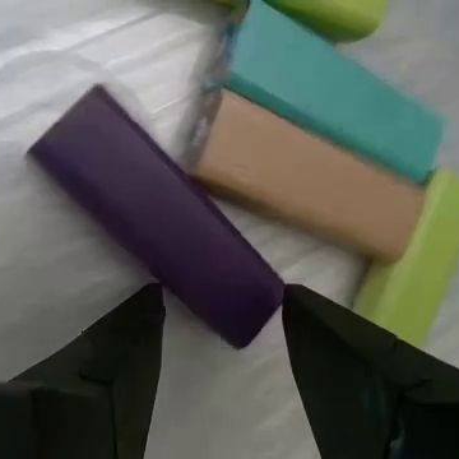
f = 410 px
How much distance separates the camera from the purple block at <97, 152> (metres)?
approx. 0.096 metres
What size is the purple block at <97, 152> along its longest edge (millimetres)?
approx. 73 millimetres
